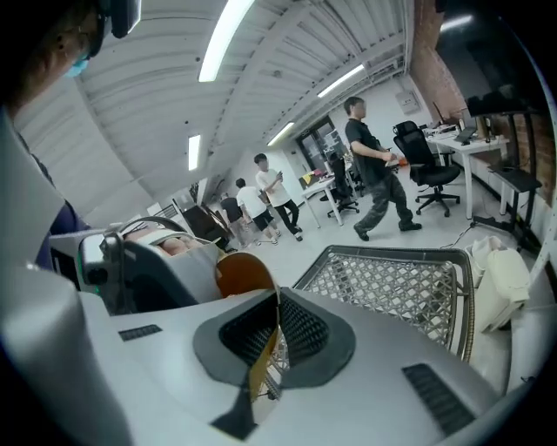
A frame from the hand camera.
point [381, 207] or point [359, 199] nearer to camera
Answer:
Point [381, 207]
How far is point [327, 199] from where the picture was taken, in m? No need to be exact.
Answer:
2.3 metres
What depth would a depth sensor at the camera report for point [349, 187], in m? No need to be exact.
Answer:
2.0 metres
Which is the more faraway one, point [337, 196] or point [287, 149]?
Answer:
Point [287, 149]
